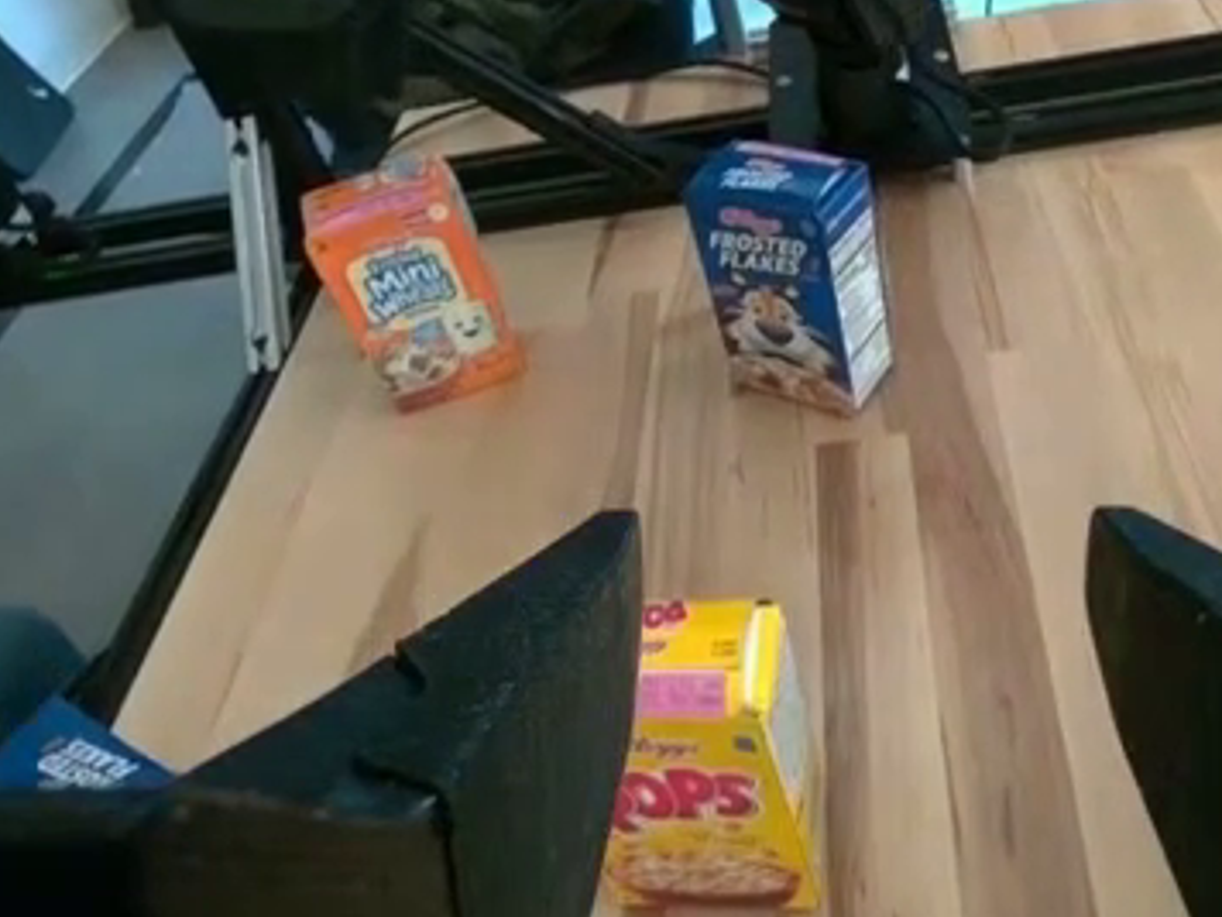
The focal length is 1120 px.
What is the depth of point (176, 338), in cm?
232.5
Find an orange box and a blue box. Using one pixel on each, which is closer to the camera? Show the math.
Orange box: pixel (396, 255), depth ≈ 54.9 cm
Blue box: pixel (60, 753), depth ≈ 32.8 cm
Comparison: 32.8 < 54.9
Closer: blue box
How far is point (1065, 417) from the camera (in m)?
0.521
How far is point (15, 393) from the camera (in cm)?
228.8
